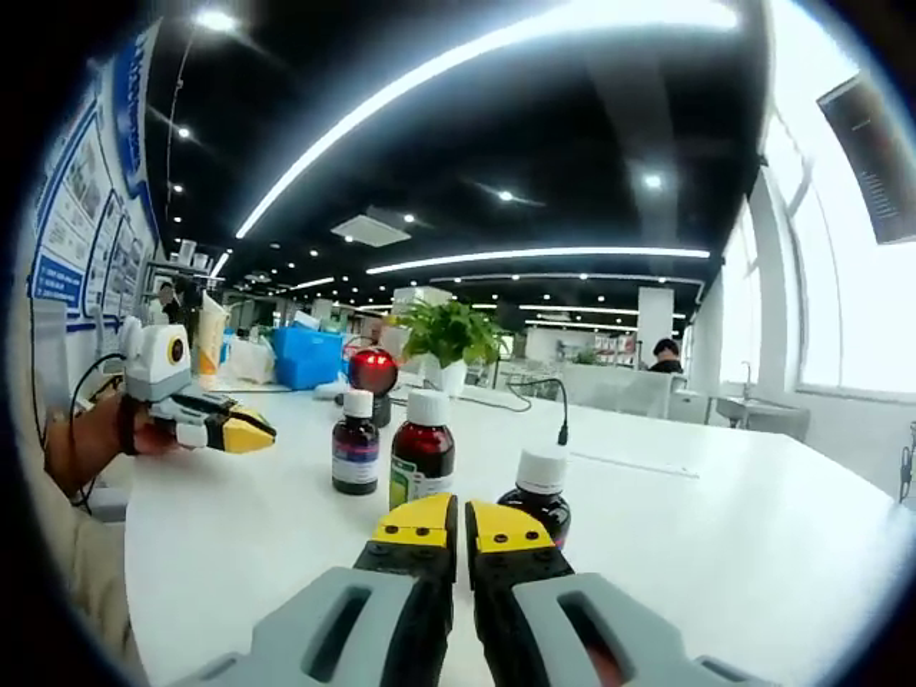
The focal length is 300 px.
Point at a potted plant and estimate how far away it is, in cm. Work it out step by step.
Pixel: (452, 332)
Endpoints: (412, 305), (471, 362)
Apparent size = √((471 − 412)² + (362 − 305)²) = 82 px
Actual size ≈ 27.1 cm
Depth = focal length × actual size ÷ apparent size = 300 × 27.1 ÷ 82 = 99.1 cm
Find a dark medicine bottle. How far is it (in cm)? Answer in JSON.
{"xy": [541, 468], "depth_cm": 15.3}
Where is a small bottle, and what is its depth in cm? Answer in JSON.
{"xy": [354, 440], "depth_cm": 25.5}
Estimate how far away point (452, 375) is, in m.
0.993
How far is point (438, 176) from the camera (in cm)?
295.1
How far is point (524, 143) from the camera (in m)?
2.282
